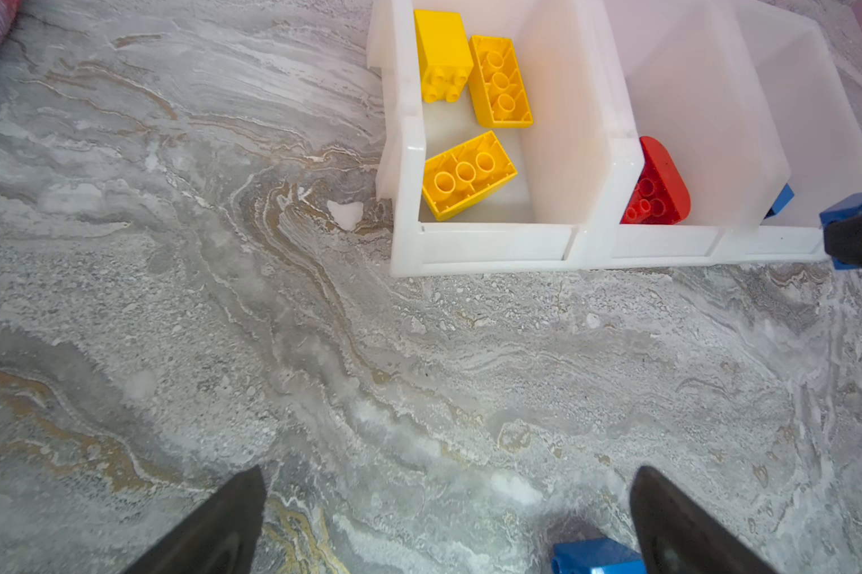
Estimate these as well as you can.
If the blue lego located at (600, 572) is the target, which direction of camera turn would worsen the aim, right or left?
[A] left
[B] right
[A] left
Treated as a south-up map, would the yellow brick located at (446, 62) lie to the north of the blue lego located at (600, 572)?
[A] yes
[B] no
[B] no
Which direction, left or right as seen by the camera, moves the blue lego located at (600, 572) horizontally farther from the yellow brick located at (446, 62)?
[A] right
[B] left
[A] right
